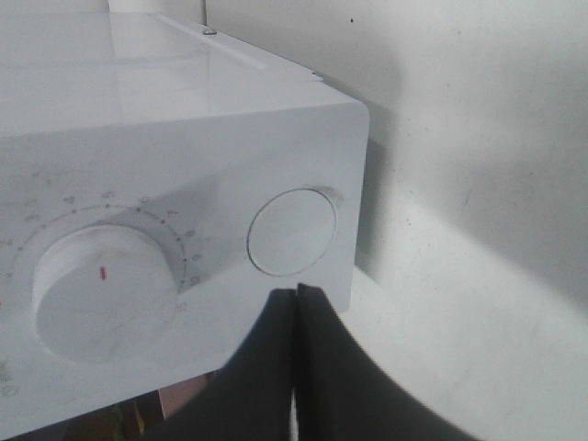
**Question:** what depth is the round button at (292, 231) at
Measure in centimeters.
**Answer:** 16.9cm

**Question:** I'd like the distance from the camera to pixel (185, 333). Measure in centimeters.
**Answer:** 16.8cm

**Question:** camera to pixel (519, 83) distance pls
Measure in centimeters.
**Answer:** 12.5cm

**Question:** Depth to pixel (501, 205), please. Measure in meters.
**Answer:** 0.137m

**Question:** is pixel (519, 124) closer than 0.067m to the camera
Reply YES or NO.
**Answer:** NO

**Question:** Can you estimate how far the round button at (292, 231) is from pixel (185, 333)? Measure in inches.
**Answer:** 2.1in

